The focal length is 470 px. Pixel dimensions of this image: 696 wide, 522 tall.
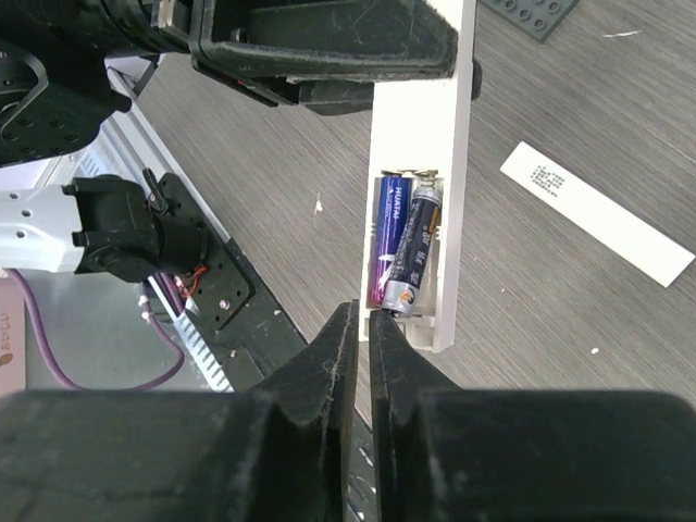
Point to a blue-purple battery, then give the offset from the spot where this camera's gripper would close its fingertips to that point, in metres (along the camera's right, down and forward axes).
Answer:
[387, 234], offset (0.009, -0.026, 0.007)

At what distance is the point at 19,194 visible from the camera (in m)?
0.390

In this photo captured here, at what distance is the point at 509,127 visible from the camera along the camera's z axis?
38.3 centimetres

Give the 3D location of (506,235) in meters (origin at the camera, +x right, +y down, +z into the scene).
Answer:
(0.129, -0.021, 0.377)

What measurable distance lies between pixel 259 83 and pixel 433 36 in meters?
0.077

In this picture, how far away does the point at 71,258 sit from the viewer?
0.403 metres

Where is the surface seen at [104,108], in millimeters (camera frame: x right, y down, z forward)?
(-128, -81, 253)

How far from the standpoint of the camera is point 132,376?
23.01 inches

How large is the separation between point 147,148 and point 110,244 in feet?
0.772

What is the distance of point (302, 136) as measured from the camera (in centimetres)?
48.8

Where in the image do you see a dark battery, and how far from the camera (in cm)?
[414,245], 15.1 cm

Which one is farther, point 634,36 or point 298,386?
point 634,36

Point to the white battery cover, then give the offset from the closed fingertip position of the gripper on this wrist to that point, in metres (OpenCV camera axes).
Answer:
(596, 213), offset (0.182, -0.053, 0.194)

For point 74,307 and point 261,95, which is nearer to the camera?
point 261,95

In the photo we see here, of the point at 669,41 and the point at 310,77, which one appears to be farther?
the point at 669,41

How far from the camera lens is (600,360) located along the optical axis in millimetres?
335

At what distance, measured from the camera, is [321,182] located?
1.546 feet

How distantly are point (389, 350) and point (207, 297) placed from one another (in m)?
0.454

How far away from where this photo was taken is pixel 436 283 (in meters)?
0.153
